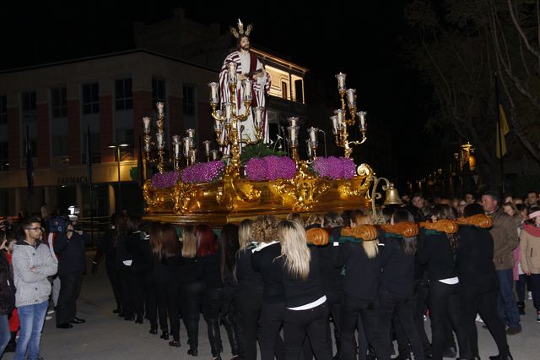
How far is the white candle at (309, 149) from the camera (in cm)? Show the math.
Edge pixels: (308, 139), (310, 157)
True size ≈ 38.4 cm
Apparent size = √((310 − 308)² + (157 − 139)²) = 18 px
Focal length ≈ 560 px
Depth = focal length × true size ÷ apparent size = 560 × 38.4 ÷ 18 = 1194.7 cm
